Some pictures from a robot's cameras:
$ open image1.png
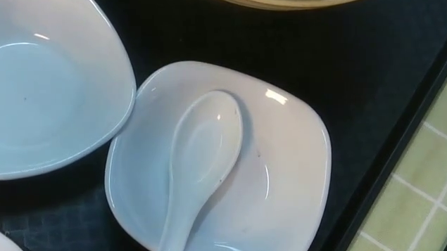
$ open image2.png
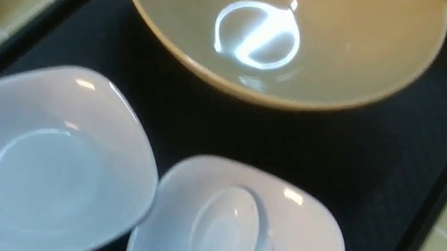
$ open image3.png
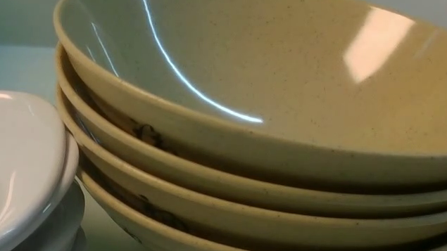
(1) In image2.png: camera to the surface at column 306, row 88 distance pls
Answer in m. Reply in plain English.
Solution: The distance between the lens and the surface at column 306, row 88 is 0.463 m.
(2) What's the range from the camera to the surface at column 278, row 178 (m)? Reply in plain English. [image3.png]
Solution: The surface at column 278, row 178 lies at roughly 0.243 m from the camera.
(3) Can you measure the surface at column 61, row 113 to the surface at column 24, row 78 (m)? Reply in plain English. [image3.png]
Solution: From the surface at column 61, row 113 to the surface at column 24, row 78 it is 0.293 m.
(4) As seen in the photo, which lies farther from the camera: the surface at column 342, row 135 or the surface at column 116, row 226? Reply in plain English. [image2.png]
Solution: Of the surface at column 342, row 135 and the surface at column 116, row 226, the more distant from the viewpoint is the surface at column 342, row 135.
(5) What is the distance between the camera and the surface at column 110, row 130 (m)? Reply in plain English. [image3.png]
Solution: The z-distance from the camera to the surface at column 110, row 130 is 0.255 m.
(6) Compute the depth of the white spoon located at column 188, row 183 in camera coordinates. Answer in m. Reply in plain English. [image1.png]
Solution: The distance between the camera and the white spoon located at column 188, row 183 comes out to 0.366 m.
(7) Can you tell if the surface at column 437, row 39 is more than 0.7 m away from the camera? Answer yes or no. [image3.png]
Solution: no
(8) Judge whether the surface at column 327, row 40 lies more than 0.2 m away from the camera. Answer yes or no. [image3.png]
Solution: yes
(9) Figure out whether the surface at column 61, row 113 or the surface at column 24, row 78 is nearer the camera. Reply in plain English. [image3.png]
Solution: For the surface at column 24, row 78 versus the surface at column 61, row 113, closer to the camera is the surface at column 61, row 113.
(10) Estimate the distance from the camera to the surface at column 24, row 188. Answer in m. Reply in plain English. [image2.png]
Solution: Along the camera's viewing axis, the surface at column 24, row 188 is 0.385 m out.
